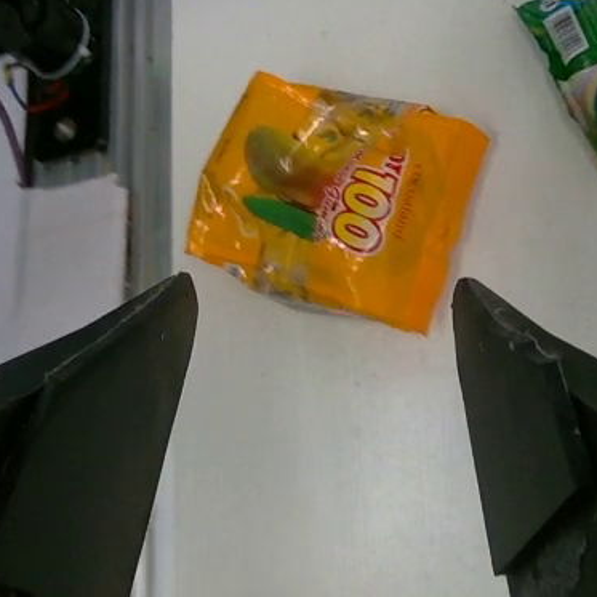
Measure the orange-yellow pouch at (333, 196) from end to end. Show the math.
Actual span ≈ 16.0 cm
Edges: (210, 159), (458, 235)
Span in pixels = √((458 − 210)² + (235 − 159)²) = 259 px
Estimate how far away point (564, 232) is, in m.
0.37
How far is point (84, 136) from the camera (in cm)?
51.4
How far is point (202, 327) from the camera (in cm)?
43.9
